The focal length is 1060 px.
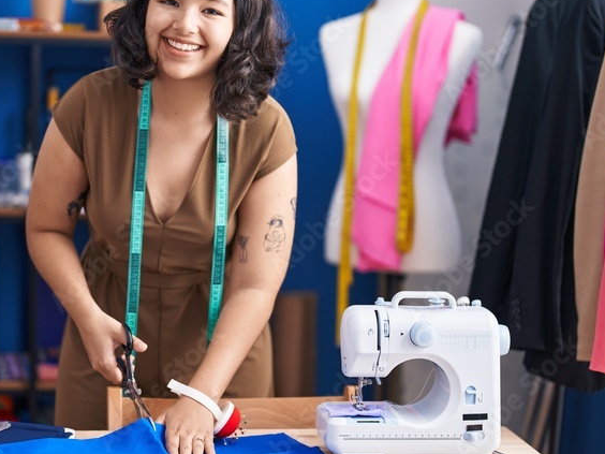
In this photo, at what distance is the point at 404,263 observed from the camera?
3320 mm

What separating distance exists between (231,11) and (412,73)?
1.37 metres

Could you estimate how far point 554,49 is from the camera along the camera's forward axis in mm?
2924

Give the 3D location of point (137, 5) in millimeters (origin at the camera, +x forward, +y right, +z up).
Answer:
(2100, -328, 440)

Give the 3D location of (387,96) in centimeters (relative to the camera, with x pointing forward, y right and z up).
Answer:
(330, 26, 40)

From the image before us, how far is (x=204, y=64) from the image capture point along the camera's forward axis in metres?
2.01

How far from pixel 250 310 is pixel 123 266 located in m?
0.36

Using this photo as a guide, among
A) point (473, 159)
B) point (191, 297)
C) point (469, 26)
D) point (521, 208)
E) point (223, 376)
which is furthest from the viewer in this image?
point (473, 159)

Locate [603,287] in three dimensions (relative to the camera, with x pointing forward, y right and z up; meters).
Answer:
(2.31, 0.64, -0.13)

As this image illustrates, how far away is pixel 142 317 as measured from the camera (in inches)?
90.9

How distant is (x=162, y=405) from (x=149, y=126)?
22.4 inches

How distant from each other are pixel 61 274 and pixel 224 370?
0.40m

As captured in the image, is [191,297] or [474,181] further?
[474,181]

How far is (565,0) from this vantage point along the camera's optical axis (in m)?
2.88

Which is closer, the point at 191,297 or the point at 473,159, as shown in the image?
the point at 191,297

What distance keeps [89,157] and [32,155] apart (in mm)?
1452

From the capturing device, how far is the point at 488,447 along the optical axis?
1887 mm

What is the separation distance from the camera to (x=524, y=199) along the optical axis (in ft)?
9.39

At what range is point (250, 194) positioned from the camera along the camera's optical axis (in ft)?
7.19

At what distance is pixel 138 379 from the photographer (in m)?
2.33

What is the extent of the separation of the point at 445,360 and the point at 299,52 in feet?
7.58

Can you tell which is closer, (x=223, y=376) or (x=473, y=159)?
(x=223, y=376)

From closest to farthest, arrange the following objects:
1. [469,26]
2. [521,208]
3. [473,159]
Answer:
[521,208]
[469,26]
[473,159]
